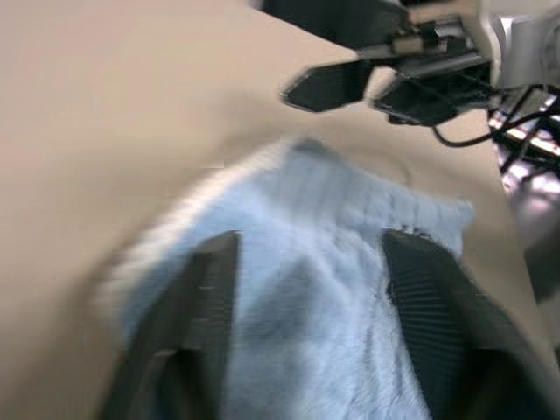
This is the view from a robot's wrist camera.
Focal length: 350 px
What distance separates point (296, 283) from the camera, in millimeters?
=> It's 143 mm away.
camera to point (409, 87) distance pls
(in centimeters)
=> Close to 19.6 cm.
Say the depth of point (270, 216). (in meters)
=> Looks like 0.178 m.
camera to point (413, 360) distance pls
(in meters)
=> 0.081 m from the camera.
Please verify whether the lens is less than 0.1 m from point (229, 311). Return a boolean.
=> true
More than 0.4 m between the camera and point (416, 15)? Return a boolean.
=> false
